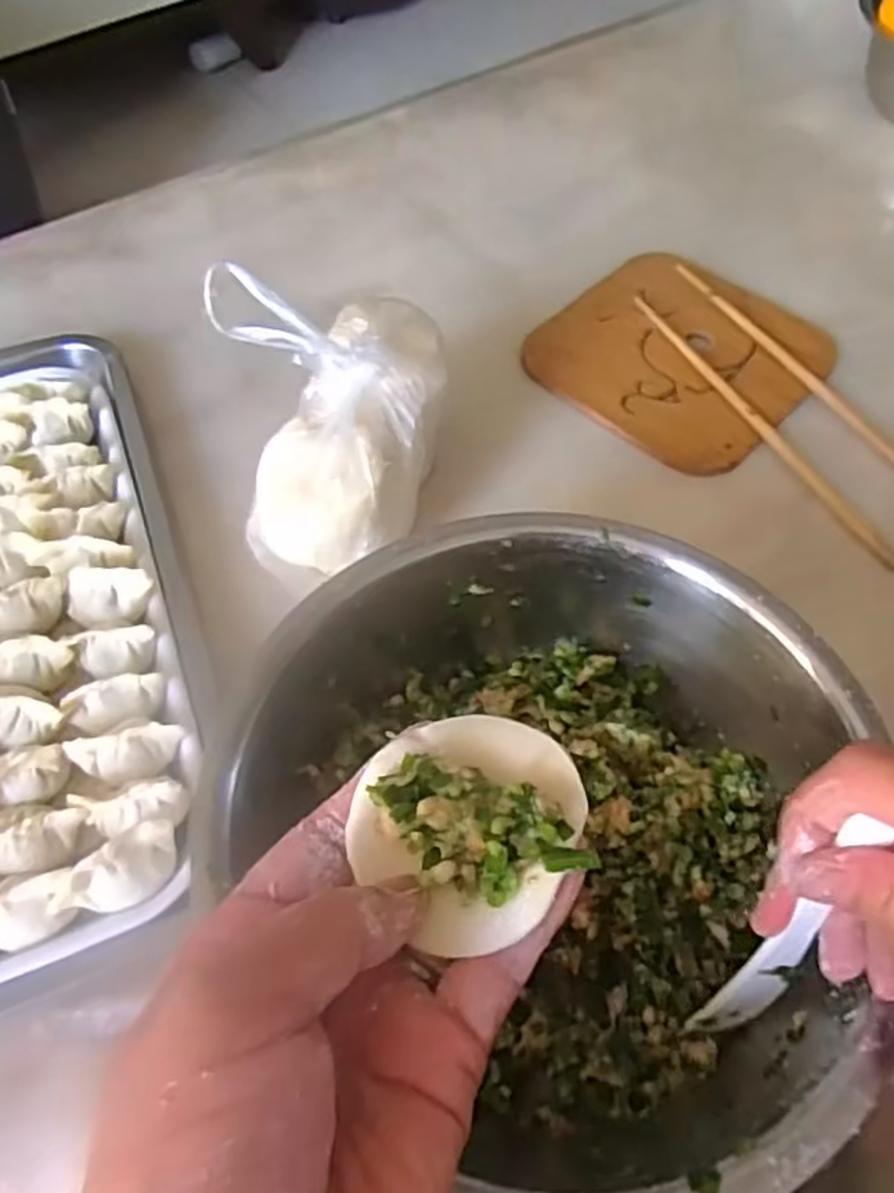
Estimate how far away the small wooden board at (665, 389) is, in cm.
51.5
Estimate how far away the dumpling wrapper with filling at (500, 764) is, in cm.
19.9
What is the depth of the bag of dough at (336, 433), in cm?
39.3
